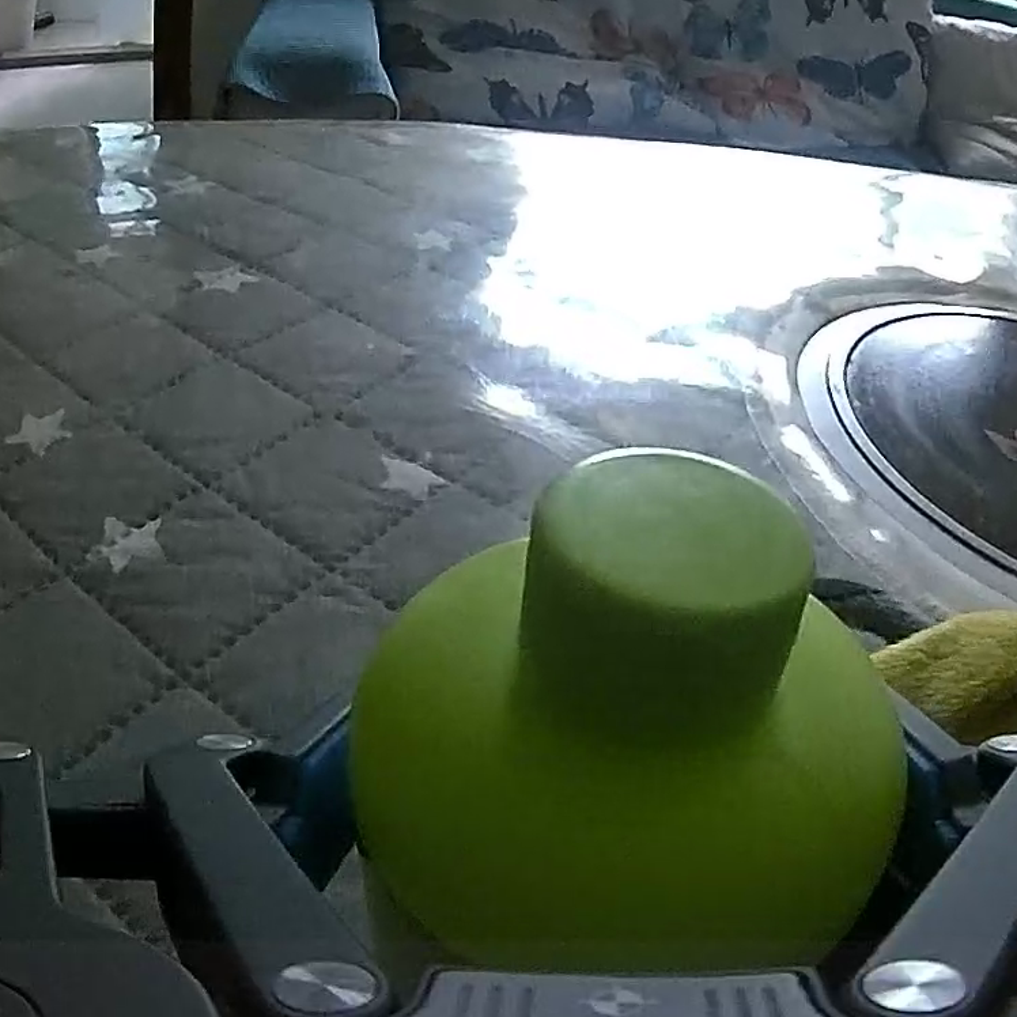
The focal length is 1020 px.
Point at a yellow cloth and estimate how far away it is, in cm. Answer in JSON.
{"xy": [990, 675], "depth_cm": 15.6}
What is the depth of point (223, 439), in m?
0.287
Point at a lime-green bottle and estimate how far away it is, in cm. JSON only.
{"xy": [627, 755], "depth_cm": 9.6}
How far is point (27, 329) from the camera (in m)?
0.323
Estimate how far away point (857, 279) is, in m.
0.474
